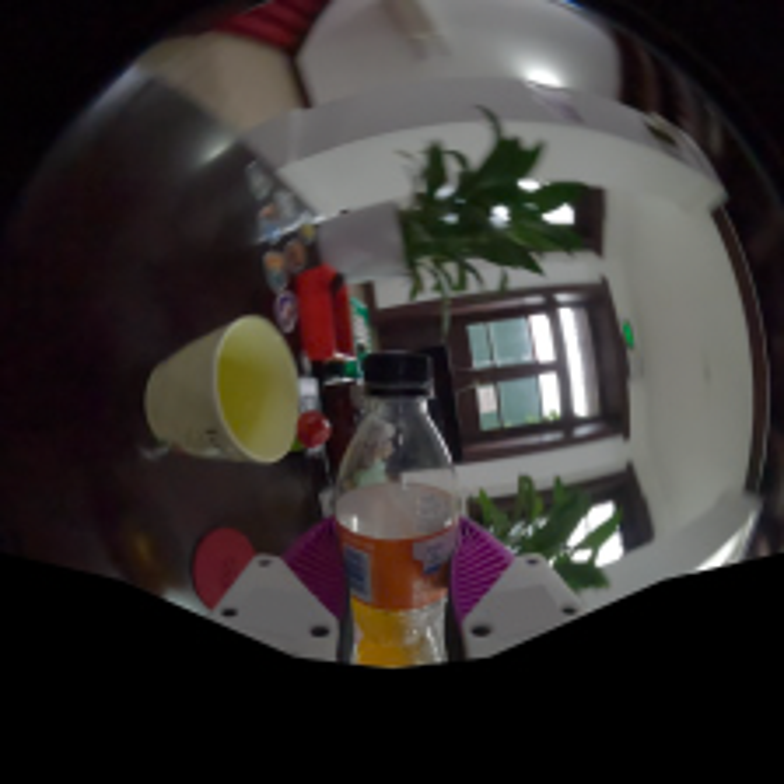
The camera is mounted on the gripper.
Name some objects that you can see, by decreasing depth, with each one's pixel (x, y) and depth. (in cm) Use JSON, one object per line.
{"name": "white plant pot", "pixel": [365, 243], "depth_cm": 51.2}
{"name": "green potted plant", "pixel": [456, 215], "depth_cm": 47.6}
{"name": "red ball", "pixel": [313, 428], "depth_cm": 22.6}
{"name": "yellow paper cup", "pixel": [232, 390], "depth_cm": 22.1}
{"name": "red round coaster", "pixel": [218, 561], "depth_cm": 20.6}

